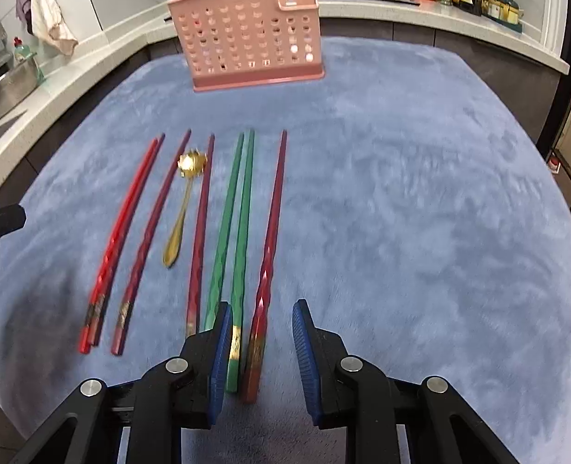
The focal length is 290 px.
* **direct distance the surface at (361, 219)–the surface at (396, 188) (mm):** 45
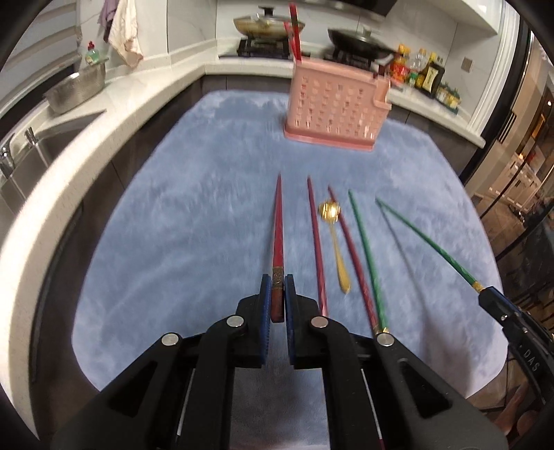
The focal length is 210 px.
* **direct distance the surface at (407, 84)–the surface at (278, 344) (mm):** 1337
